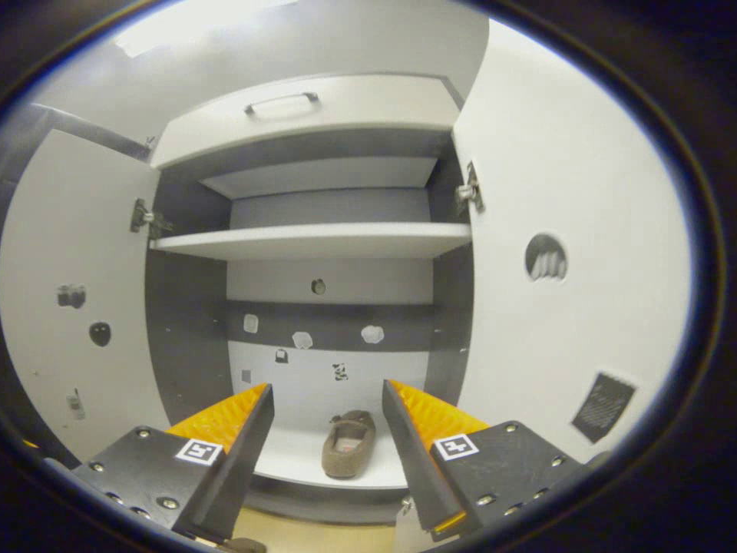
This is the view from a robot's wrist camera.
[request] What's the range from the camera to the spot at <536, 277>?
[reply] Close to 14.5 centimetres.
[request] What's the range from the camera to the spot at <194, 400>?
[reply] Close to 35.7 centimetres.
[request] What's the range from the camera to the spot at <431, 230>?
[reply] Close to 26.6 centimetres.
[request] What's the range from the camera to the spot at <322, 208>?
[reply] Close to 53.0 centimetres.
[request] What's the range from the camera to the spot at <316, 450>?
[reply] Close to 38.3 centimetres.
